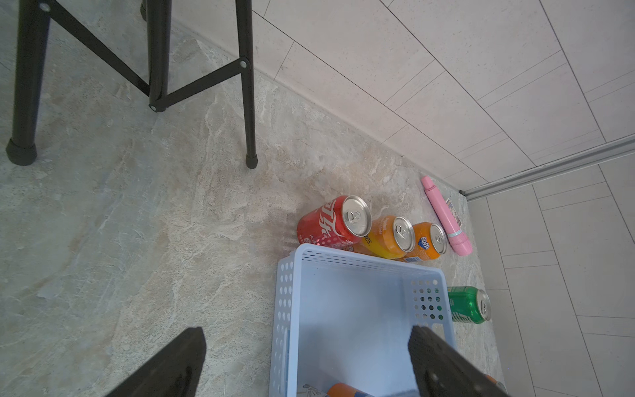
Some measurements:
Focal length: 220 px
* **fingertip approach offset of the green can at (470,306) (inches):** 8.8
* **fingertip approach offset of the light-blue perforated plastic basket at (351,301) (inches):** 8.4
* **fingertip approach offset of the orange can at (431,245) (inches):** 9.7
* **fingertip approach offset of the red can at (336,226) (inches):** 7.2
* **the green can at (470,306) horizontal side vs hand:** right
* **L/R of the light-blue perforated plastic basket w.r.t. gripper:** right
